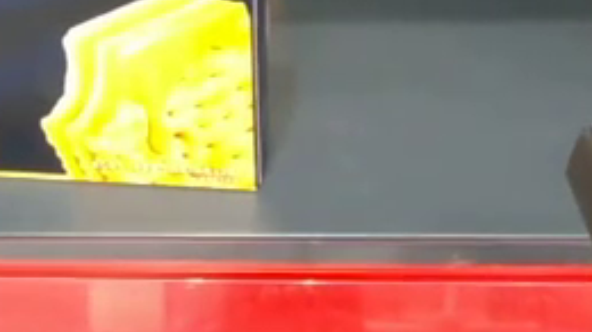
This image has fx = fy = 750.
Between pixel x=67, y=55 and pixel x=262, y=192, the one that lies farther from the camera is pixel x=262, y=192.
Between pixel x=499, y=64 and pixel x=194, y=264, the one that lies farther from the camera is pixel x=499, y=64.
The picture puts pixel x=144, y=169 at a depth of 0.259m.
The actual distance between pixel x=194, y=264 and pixel x=262, y=192 is close to 0.038m.
In this image, the depth of pixel x=392, y=158 is roughly 0.280m.
Pixel x=7, y=153 and pixel x=67, y=55 sit about 0.053m from each other.
By my estimate, pixel x=7, y=153 is 0.257m from the camera.
The 3D distance between pixel x=392, y=158 and pixel x=144, y=169 comes to 0.091m.
